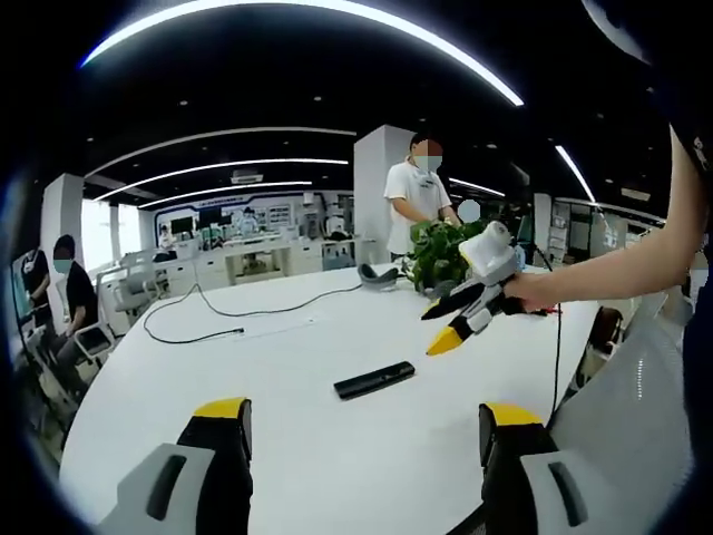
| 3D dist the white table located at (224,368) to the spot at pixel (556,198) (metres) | 6.43 |
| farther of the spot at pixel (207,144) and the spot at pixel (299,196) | spot at pixel (299,196) |
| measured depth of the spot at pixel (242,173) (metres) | 4.63 |
